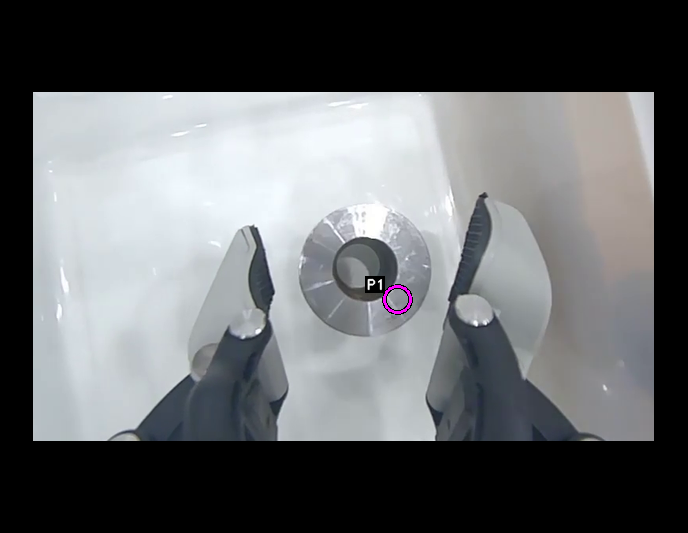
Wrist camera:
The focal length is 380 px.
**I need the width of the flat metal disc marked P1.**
1.5 inches

